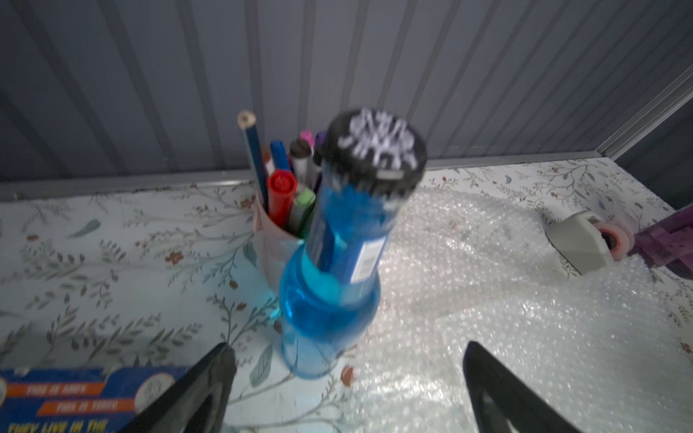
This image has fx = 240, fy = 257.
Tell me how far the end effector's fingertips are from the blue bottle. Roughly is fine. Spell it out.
three inches
